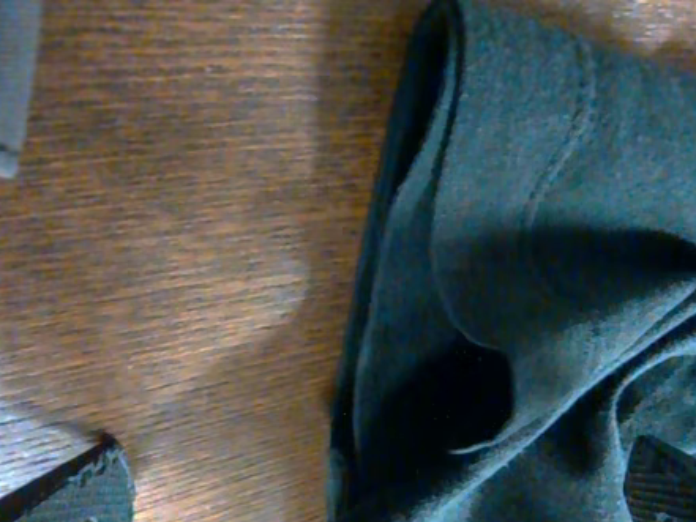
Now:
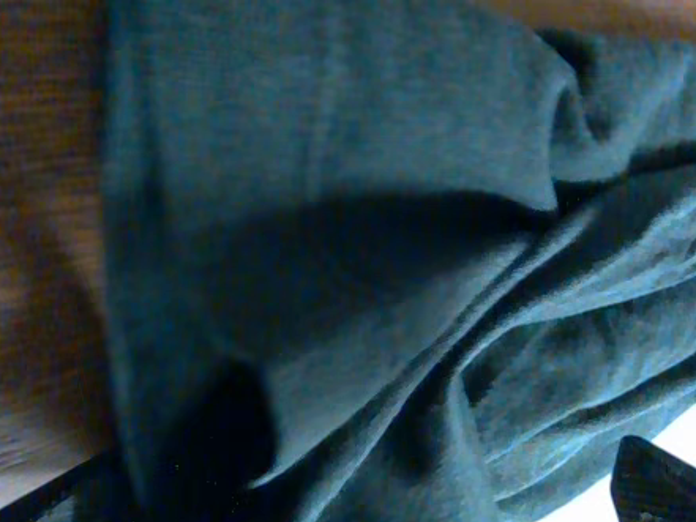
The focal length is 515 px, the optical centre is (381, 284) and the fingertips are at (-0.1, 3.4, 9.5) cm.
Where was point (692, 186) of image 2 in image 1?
out of view
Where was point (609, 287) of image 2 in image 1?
out of view
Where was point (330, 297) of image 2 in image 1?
[544, 307]
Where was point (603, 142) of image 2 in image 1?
out of view
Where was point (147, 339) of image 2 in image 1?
[386, 324]
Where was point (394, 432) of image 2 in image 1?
[558, 430]
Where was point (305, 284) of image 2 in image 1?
[522, 294]
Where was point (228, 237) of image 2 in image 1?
[464, 249]
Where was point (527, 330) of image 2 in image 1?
[674, 362]
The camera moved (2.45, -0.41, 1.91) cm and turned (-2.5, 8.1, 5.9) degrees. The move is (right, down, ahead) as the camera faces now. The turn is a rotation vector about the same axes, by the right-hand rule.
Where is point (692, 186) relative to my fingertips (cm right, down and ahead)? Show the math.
In image 1: out of view, so can't triangulate
Estimated depth ≈ 12.2 cm
Right of the camera = (x − centre x) × depth / focal length = (692 − 381) × 12.2 / 515 = 7.4 cm
Down from the camera = (y − centre y) × depth / focal length = (186 − 284) × 12.2 / 515 = -2.3 cm
From the fingertips = (right, down, depth) − fingertips = (7.4, -2.3, 12.2) − (-0.1, 3.4, 9.5) = (7.5, -5.7, 2.7) cm
If I closed now, would that point be between the fingertips? no
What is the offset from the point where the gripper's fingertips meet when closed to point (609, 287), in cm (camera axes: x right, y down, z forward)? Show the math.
In image 1: out of view, so can't triangulate
Estimated depth ≈ 12.5 cm
Right of the camera = (x − centre x) × depth / focal length = (609 − 381) × 12.5 / 515 = 5.5 cm
Down from the camera = (y − centre y) × depth / focal length = (287 − 284) × 12.5 / 515 = 0.1 cm
From the fingertips = (right, down, depth) − fingertips = (5.5, 0.1, 12.5) − (-0.1, 3.4, 9.5) = (5.6, -3.3, 3.0) cm
If I closed now, would that point be between the fingertips? no
